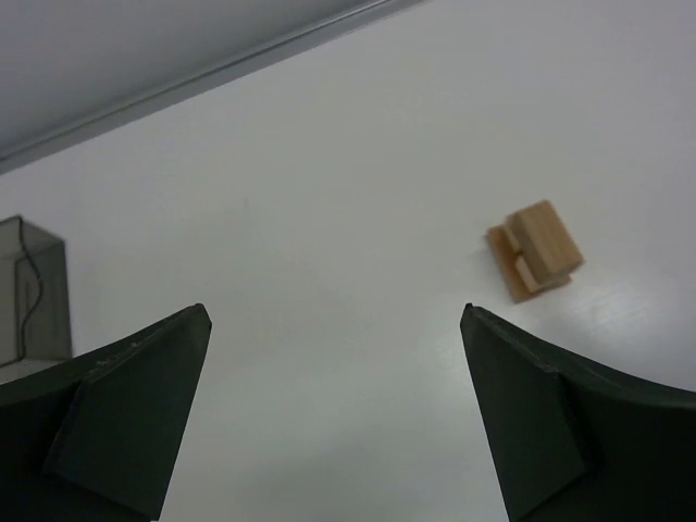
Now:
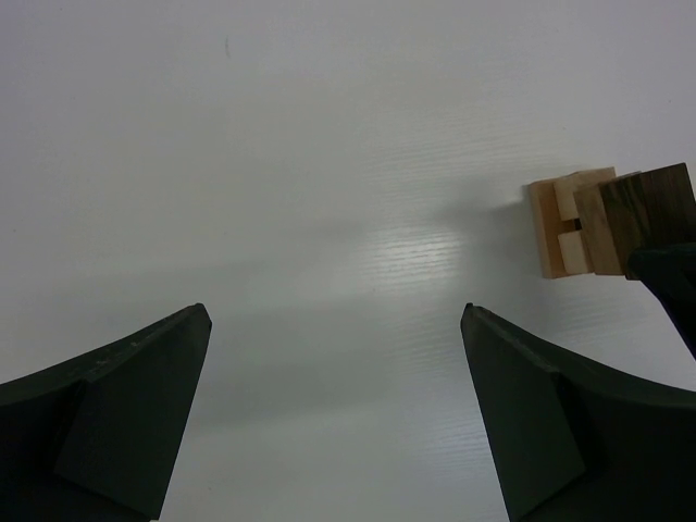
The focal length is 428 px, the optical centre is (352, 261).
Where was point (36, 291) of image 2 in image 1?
hidden
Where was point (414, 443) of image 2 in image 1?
[442, 466]
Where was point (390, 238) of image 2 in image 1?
[387, 298]
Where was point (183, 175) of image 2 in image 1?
[231, 285]
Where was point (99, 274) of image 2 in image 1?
hidden
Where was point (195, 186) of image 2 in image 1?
[240, 291]
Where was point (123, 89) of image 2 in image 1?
[188, 238]
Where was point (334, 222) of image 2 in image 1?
[342, 295]
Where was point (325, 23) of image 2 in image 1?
[314, 164]
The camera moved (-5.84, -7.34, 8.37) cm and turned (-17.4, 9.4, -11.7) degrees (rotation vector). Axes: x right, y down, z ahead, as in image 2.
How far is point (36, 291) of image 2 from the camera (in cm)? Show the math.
In image 1: hidden, so can't triangulate
Depth by eye ≈ 31.8 cm
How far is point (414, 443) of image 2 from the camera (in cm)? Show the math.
In image 1: (442, 466)
Lens distortion: small
Corrected for the turn = (442, 466) rotated by (17.4, -9.4, 11.7) degrees = (339, 327)
Shift in y = 327 - 443 = -116 px
Pixels from centre = 327 - 261 = 66 px
Depth = (focal length * move down - pixels from centre * move ahead) / shift = (428 * (-7.34) - 66 * 8.37) / (-116) = (-3141.52 - 552.42) / (-116) = -3693.94 / (-116) = 31.8 cm
